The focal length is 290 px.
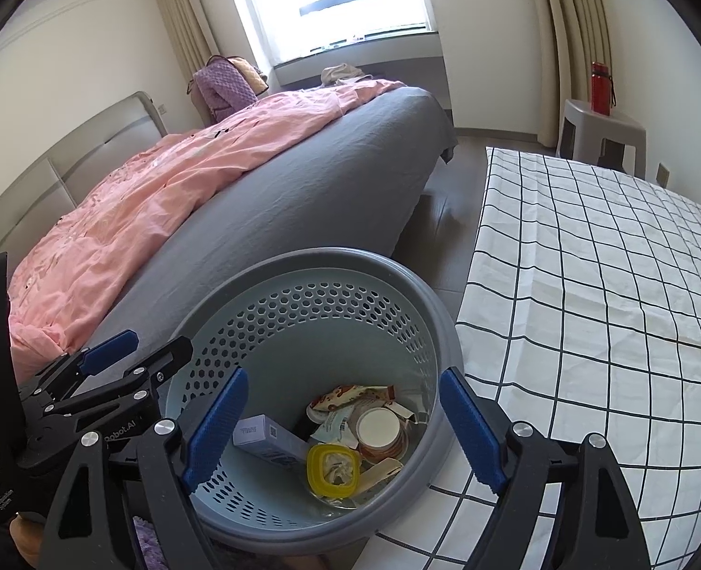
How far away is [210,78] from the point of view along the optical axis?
1.262 m

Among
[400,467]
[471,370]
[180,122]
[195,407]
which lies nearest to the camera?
[195,407]

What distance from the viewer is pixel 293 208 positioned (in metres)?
0.395

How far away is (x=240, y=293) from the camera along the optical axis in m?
0.292

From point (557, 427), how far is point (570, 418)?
0.012 m

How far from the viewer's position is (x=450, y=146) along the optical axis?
3.428 feet

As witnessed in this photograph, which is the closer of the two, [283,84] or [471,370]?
[471,370]

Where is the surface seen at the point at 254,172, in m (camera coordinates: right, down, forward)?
(-0.165, -0.195, 0.453)

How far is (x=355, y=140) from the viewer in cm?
53.1

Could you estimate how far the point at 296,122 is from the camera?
0.550m

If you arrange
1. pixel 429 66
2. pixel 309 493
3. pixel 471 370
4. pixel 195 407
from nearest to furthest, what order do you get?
pixel 195 407
pixel 471 370
pixel 309 493
pixel 429 66

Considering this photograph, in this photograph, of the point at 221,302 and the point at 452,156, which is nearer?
the point at 221,302

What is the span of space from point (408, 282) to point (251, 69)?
1.968m

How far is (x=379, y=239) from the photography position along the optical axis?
0.593m

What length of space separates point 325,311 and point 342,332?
0.111 ft

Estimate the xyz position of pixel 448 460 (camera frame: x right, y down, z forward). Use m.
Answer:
(0.059, 0.103, 0.141)

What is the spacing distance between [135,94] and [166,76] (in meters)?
0.427

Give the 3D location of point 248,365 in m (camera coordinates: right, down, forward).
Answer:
(-0.123, 0.097, 0.324)

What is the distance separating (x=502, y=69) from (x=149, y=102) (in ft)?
8.237

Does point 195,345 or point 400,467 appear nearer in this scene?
point 195,345

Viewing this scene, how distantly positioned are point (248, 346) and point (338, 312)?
4.52 inches

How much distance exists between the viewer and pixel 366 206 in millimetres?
528

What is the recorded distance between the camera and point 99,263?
0.990ft
